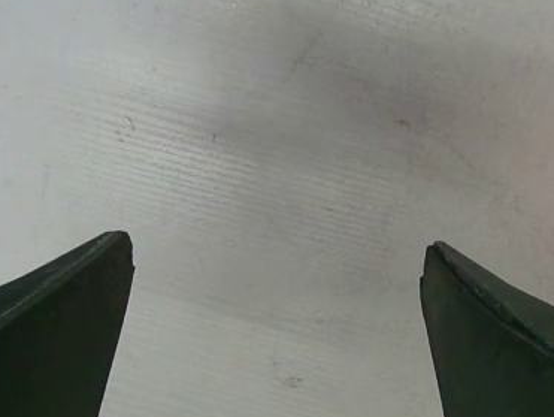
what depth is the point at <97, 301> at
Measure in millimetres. 128 millimetres or so.
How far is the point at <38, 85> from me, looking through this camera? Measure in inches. It's roughly 9.1 inches from the lens.
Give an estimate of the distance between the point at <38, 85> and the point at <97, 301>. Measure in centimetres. They're about 13.5 centimetres apart.
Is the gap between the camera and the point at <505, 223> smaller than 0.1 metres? Nope.
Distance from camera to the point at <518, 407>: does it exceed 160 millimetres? Nope.
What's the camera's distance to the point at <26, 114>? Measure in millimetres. The point at <26, 114> sits about 235 millimetres away.
